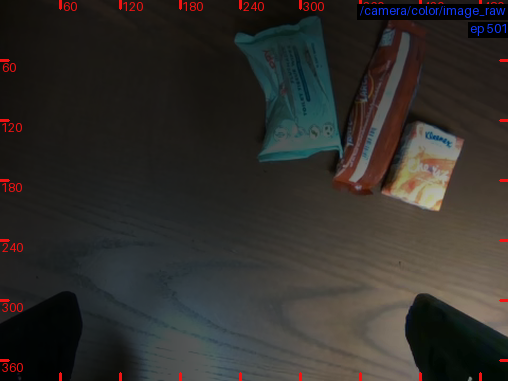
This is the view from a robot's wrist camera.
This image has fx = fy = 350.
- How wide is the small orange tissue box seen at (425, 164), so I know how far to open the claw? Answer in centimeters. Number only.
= 5.6
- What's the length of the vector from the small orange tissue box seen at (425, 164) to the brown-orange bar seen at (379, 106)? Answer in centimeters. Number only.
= 7.1
